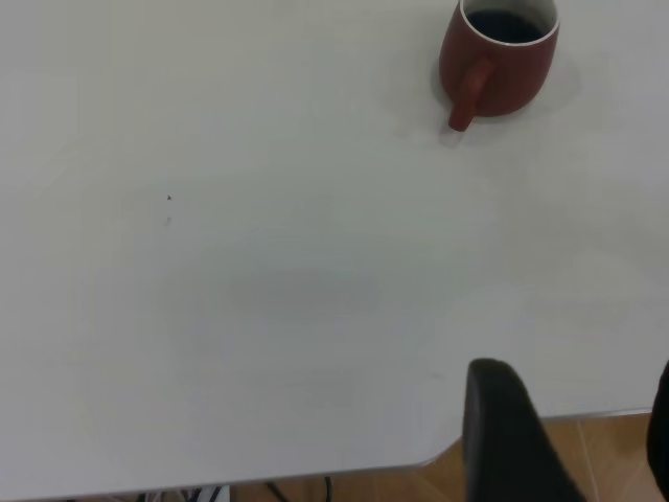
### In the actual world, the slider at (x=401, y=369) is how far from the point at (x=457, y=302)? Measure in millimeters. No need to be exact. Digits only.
not in the image

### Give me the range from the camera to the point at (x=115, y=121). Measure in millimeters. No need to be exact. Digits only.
587

